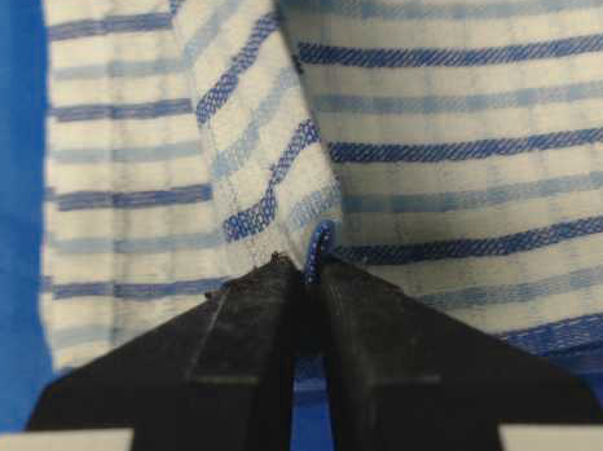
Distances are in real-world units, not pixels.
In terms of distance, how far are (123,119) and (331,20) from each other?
0.207 feet

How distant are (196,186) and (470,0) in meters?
0.093

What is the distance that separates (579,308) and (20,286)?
147 mm

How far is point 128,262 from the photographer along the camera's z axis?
8.58 inches

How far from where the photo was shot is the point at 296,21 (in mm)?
222

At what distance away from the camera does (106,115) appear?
0.233m

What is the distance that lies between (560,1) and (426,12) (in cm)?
3.8

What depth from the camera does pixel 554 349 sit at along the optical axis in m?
0.209

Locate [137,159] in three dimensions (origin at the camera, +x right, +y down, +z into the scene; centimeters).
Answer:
(-4.4, -1.8, 22.8)

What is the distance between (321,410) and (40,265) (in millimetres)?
86

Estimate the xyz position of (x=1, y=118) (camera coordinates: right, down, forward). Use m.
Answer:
(-0.088, -0.031, 0.246)

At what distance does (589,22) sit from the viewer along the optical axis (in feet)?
0.778

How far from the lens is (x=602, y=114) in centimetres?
23.0

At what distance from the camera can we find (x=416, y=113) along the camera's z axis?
0.747 feet

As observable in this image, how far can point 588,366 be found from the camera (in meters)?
0.211

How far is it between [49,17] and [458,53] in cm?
11.8

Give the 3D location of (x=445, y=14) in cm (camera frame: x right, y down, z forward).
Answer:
(4.0, -5.9, 23.7)

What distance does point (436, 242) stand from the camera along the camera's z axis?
8.55 inches
